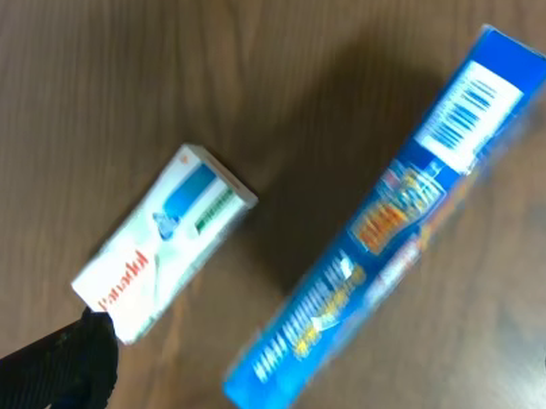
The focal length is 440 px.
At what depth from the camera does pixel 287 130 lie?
0.905 feet

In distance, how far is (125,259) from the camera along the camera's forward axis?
0.281m

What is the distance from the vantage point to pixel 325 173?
0.877ft

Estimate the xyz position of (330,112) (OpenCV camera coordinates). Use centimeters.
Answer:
(3.6, -5.6, 26.5)

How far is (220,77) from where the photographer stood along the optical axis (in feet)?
0.957

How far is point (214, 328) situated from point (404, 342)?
0.405ft

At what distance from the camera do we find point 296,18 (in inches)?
10.72

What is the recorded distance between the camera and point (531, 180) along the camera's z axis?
225 mm

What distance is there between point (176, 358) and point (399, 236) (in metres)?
0.212

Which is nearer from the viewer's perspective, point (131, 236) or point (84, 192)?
point (131, 236)

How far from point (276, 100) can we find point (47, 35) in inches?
7.39

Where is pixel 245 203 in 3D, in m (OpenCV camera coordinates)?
(-0.015, -0.001, 0.262)

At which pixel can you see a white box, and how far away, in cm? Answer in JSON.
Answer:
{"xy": [166, 240], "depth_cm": 27.1}

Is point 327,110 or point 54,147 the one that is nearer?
point 327,110

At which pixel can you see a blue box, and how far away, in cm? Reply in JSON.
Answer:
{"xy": [395, 228], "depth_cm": 14.9}

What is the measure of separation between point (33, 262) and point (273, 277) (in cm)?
18.8

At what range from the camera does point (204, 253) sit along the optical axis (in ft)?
0.906

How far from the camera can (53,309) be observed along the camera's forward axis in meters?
0.343

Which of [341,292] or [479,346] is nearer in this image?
[341,292]
